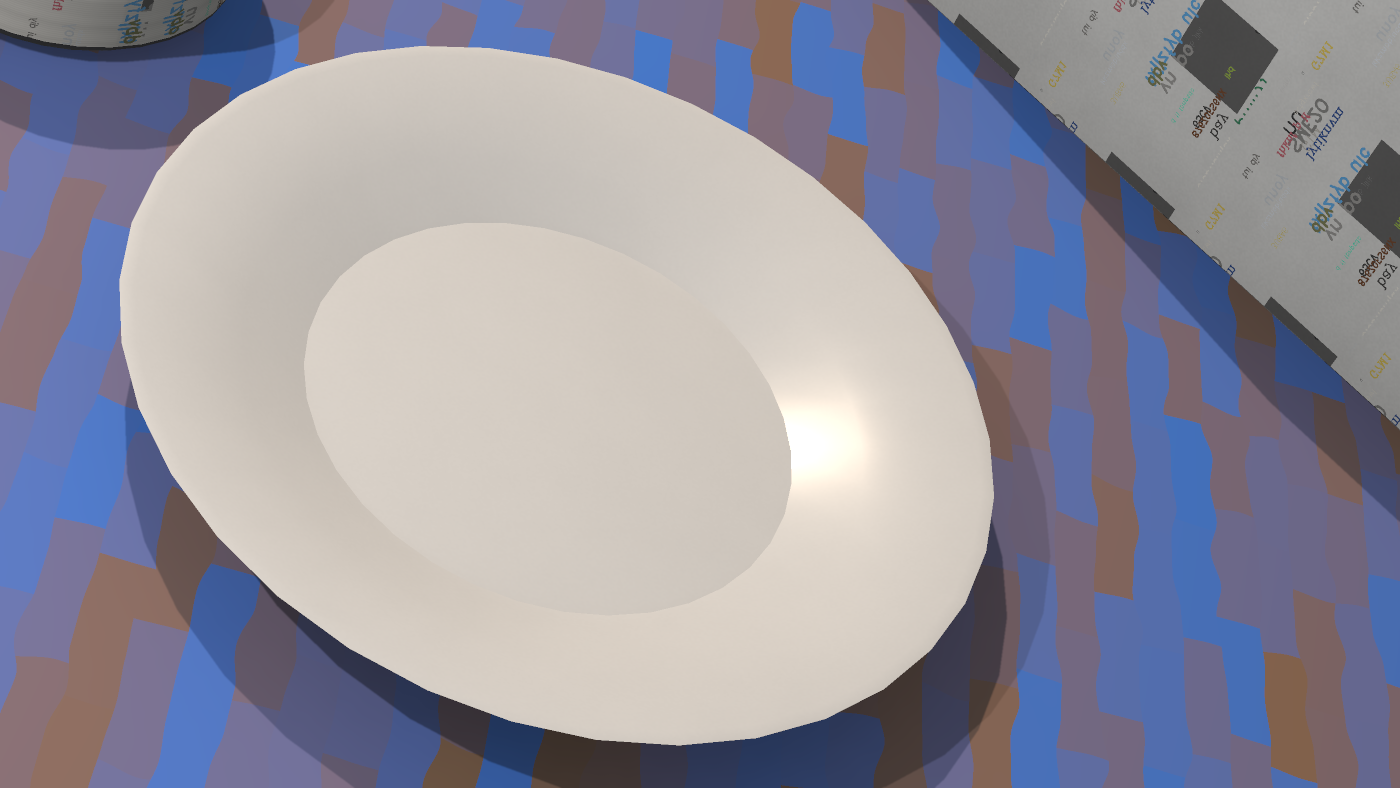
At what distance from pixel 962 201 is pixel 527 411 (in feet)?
0.509

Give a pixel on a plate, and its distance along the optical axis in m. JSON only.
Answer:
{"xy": [556, 395], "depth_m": 0.622}

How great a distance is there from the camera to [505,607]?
0.576 m

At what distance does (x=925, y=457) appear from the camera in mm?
632

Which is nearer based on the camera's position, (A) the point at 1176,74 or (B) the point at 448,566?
(B) the point at 448,566

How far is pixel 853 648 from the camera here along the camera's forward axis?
0.586 meters

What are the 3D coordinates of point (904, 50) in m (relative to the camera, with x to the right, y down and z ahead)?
(0.054, -0.090, 0.753)

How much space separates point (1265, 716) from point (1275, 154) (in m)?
0.152

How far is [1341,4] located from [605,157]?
18.0 cm

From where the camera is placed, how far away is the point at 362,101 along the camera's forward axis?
2.114 ft

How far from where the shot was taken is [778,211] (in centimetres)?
66.9

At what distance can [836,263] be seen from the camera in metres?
0.664

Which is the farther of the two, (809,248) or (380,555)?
(809,248)

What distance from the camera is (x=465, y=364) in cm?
61.9

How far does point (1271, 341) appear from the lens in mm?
725

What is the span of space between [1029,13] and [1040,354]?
0.106m

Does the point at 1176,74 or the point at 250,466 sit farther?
the point at 1176,74

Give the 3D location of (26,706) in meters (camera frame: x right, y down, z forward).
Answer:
(-0.124, 0.058, 0.529)
